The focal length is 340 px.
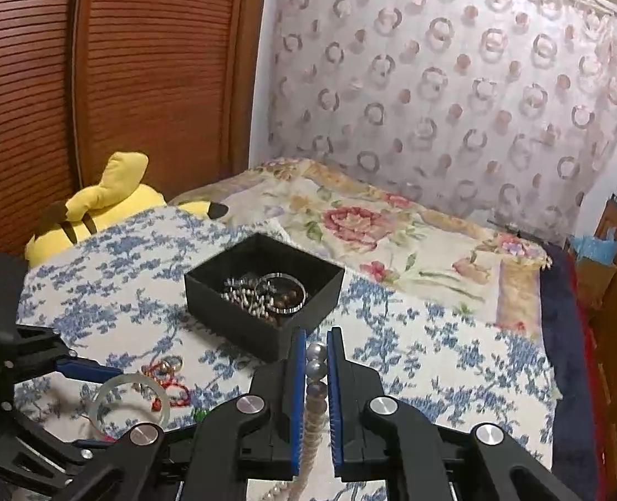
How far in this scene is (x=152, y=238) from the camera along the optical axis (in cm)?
49.8

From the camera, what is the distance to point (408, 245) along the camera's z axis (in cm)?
115.0

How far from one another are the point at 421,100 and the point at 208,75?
1.280 m

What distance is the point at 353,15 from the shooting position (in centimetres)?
175.7

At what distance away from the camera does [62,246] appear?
1.926ft

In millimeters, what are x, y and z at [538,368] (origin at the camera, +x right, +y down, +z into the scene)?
(284, 147, 335)

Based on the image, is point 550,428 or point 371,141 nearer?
point 550,428

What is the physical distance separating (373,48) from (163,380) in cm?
211.3

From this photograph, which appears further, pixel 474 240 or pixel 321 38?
pixel 321 38

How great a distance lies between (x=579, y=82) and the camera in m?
1.310

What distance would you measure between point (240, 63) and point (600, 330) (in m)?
2.151

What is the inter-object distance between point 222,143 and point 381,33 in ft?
4.034

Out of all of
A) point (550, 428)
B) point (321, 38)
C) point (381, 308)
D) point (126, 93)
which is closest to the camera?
point (550, 428)

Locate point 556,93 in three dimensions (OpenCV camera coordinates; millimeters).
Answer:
(1407, -903, 1416)

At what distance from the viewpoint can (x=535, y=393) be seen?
0.992 feet

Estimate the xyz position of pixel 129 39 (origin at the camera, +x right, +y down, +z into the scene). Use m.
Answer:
(-0.545, -0.642, 0.786)

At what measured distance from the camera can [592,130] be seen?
4.482 feet

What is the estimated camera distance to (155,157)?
43.29 inches

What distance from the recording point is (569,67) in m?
1.305

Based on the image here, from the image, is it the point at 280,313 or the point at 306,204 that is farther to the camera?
the point at 306,204

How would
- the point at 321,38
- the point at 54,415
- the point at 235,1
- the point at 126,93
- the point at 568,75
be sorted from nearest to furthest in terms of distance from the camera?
the point at 54,415 → the point at 126,93 → the point at 235,1 → the point at 568,75 → the point at 321,38

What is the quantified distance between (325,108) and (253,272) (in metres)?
1.942

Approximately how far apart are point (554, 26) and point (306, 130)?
5.858ft
